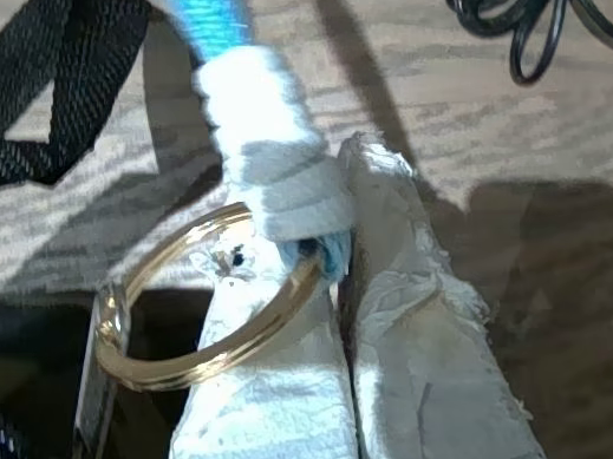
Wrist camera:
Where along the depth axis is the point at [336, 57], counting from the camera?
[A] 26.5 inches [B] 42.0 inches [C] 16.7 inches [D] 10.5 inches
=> D
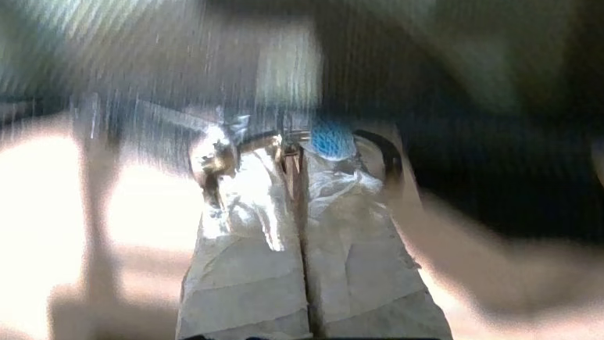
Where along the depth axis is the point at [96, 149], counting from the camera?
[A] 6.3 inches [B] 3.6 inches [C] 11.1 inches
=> C
